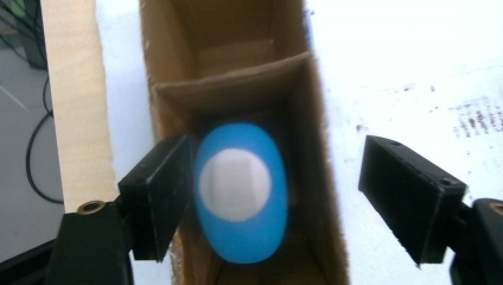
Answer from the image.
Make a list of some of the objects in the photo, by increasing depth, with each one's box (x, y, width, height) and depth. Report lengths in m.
1. brown cardboard box: [141, 0, 207, 285]; 0.322 m
2. black cable: [25, 110, 38, 94]; 1.024 m

